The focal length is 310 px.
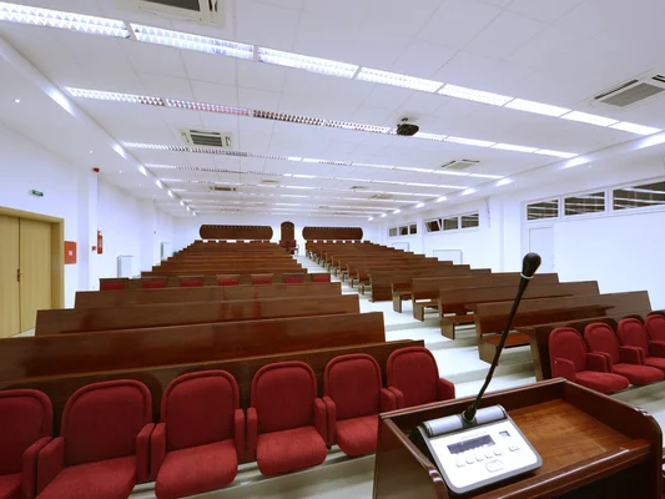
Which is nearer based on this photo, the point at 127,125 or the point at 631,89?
the point at 631,89

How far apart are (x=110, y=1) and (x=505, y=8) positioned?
10.4ft

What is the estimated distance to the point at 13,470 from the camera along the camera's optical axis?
153cm

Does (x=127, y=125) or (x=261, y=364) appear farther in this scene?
(x=127, y=125)

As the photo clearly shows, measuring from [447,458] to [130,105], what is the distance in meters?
5.16

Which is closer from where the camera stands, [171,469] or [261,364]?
[171,469]

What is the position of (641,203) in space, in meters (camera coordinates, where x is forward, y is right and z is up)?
(6.13, 6.27, 0.92)

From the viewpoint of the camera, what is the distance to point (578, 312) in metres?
3.82

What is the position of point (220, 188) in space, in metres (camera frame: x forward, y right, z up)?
(9.75, -3.53, 1.91)

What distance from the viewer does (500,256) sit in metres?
9.23

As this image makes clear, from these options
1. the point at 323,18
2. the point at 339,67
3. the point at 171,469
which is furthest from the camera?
the point at 339,67

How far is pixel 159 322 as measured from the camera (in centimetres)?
301

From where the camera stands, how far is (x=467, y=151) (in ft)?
19.9

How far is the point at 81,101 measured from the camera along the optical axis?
4.05 metres

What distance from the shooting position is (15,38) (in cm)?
283

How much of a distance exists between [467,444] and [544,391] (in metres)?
0.58

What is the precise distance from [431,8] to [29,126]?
5.30 meters

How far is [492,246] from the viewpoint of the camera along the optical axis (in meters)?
9.59

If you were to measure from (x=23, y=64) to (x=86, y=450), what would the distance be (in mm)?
3706

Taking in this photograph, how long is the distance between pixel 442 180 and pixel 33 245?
8767 mm

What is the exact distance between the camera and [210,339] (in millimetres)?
2406

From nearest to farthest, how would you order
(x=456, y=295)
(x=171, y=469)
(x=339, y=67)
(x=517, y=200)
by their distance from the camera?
(x=171, y=469) → (x=339, y=67) → (x=456, y=295) → (x=517, y=200)

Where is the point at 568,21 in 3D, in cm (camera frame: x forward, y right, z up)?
(264, 206, 198)
